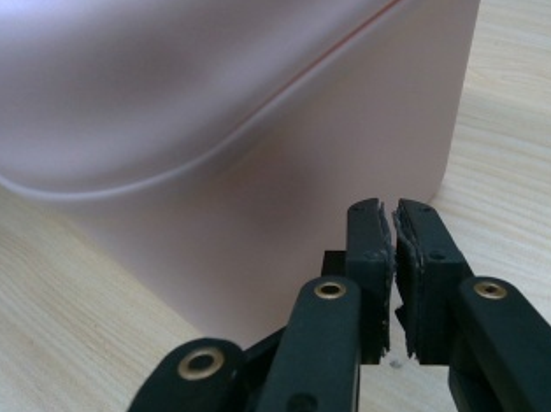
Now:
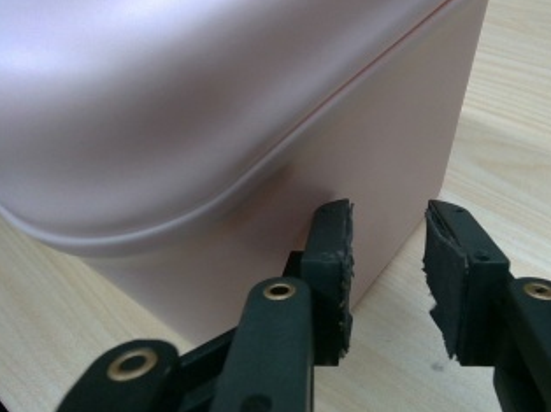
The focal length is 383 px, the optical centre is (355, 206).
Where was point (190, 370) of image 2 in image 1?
on the gripper
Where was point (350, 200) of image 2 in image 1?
moved
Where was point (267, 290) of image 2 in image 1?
on the gripper
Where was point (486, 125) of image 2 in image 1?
hidden
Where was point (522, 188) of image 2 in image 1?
hidden
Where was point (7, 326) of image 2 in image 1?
out of view
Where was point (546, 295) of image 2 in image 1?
on the gripper
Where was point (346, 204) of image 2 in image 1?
on the gripper
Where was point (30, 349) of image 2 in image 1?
out of view
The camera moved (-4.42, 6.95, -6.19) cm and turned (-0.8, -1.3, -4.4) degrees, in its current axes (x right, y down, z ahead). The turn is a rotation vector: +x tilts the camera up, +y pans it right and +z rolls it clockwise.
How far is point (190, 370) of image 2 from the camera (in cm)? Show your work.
In image 1: it moves with the camera, so can't triangulate
Depth ≈ 6.2 cm
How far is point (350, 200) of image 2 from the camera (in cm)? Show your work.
In image 1: it moved, so can't triangulate
Depth ≈ 10.1 cm
